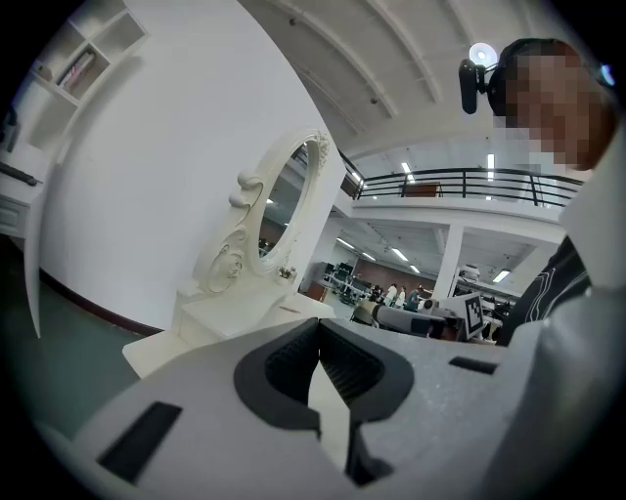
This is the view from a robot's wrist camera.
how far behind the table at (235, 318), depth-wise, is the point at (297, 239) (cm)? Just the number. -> 64.8
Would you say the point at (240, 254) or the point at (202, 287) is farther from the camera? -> point at (240, 254)
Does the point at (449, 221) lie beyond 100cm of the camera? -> yep
